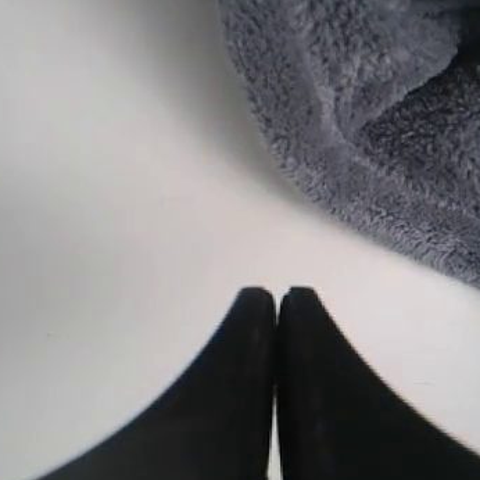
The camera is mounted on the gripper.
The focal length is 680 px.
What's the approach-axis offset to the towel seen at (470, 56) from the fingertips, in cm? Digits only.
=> 7.5
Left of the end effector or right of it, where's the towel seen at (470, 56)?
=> right
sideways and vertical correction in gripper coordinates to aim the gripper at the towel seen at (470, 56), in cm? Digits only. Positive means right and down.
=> (5.1, -4.2)
